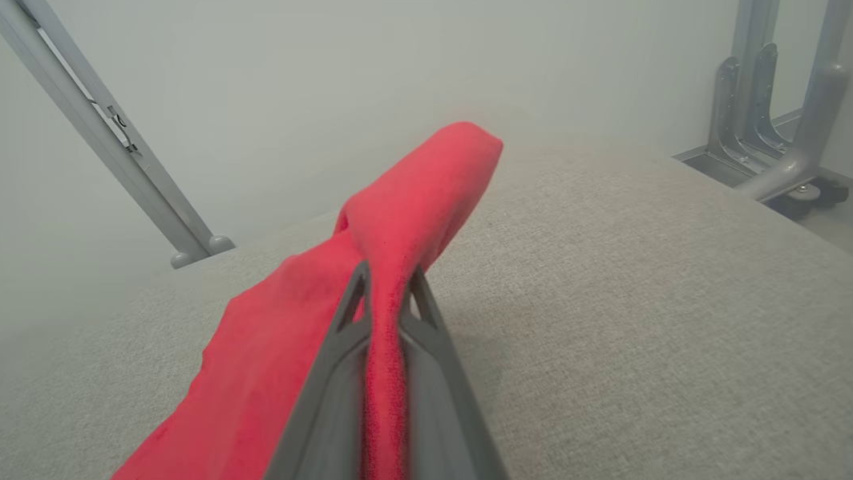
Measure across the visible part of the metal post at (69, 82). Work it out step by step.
Actual size ~ 7.6 cm
Endpoints: (50, 97), (91, 66)
Size in pixels = sqrt((91 - 50)**2 + (97 - 66)**2) = 51 px
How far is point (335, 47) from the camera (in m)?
0.573
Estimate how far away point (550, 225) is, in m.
0.278
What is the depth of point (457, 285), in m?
0.255
